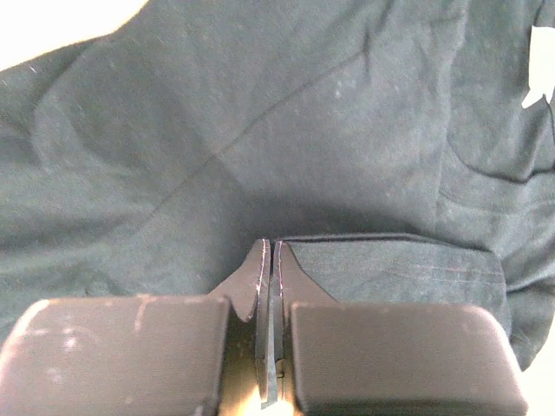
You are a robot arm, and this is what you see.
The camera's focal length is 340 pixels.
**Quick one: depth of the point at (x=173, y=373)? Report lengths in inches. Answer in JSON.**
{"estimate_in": 1.2}

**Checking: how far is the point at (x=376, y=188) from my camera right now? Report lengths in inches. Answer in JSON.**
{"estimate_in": 7.8}

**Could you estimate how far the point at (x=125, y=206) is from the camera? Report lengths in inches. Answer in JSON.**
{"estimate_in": 7.1}

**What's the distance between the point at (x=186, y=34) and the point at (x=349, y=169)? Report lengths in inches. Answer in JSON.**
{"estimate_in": 4.2}

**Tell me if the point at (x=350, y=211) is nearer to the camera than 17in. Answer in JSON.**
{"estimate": true}

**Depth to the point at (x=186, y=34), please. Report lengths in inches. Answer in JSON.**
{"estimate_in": 5.9}

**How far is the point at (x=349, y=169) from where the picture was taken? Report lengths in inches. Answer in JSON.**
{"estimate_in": 7.5}

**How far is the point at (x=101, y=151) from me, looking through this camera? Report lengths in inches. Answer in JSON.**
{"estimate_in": 6.5}

